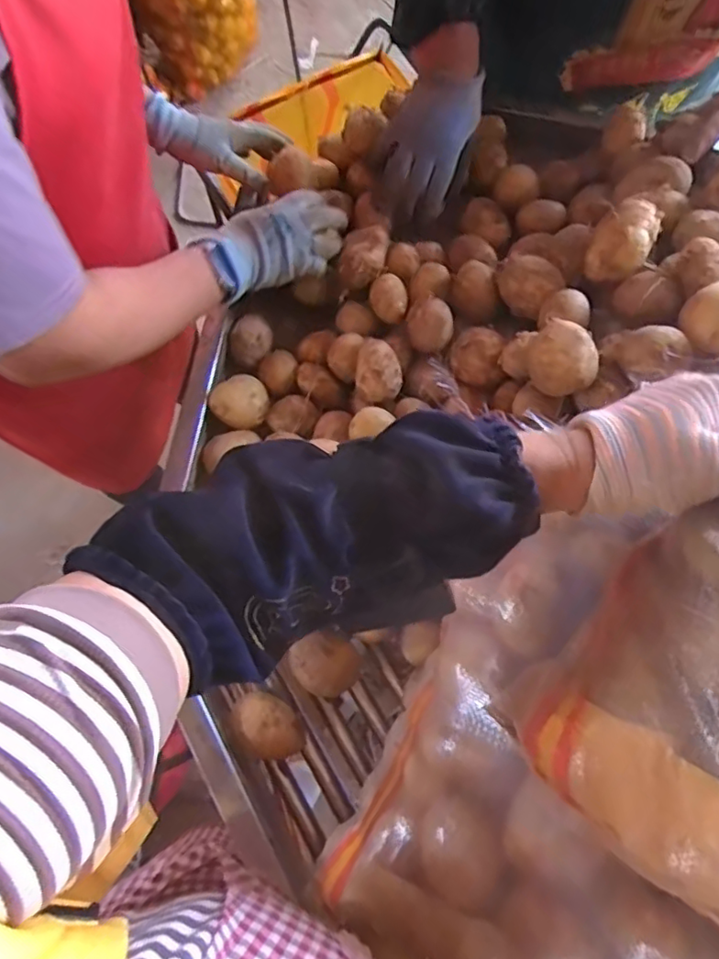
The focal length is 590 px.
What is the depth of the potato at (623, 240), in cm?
58.2
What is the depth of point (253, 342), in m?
0.674
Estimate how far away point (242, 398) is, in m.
0.618
